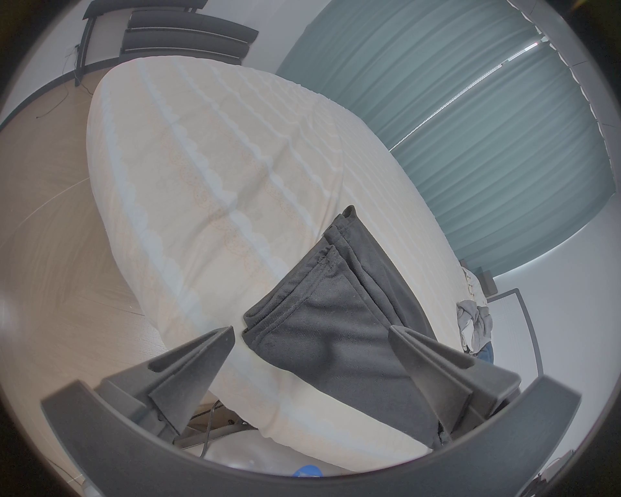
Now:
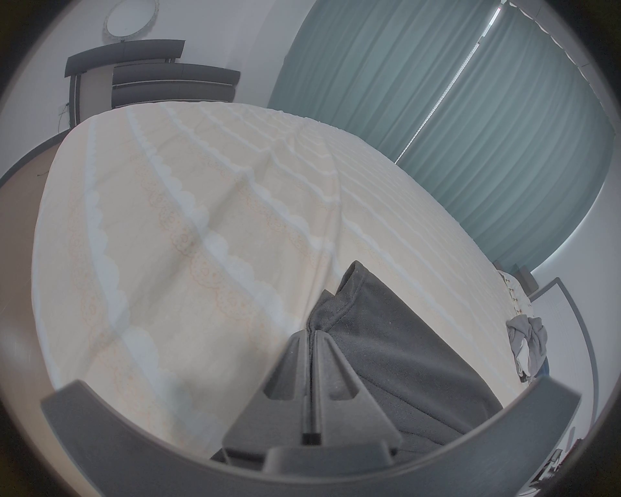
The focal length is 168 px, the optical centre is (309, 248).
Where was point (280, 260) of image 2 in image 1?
[309, 196]
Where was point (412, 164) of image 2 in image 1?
[405, 155]
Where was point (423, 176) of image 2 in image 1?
[413, 169]
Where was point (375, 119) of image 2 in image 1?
[381, 106]
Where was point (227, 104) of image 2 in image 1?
[257, 72]
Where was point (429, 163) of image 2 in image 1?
[421, 158]
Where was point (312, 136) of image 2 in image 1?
[324, 115]
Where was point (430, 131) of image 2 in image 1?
[430, 130]
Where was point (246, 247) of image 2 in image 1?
[292, 185]
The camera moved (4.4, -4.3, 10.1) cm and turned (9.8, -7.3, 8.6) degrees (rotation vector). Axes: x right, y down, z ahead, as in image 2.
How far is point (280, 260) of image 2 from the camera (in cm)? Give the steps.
In image 1: (309, 196)
Lens distortion: small
Without the rotation = (309, 196) rotated by (-9.8, 7.3, -8.6) degrees = (325, 225)
Shift in x = 325 - 280 = 45 px
Pixels from centre = 325 - 309 = 16 px
Depth = (focal length * move right - pixels from centre * move ahead) / shift = (168 * 4.4 - 16 * 10.1) / 45 = (739.2 - 161.6) / 45 = 577.6 / 45 = 12.8 cm
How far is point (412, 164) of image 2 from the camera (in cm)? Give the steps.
In image 1: (405, 155)
Lens distortion: too large to triangulate
Estimated depth ≈ 119.7 cm
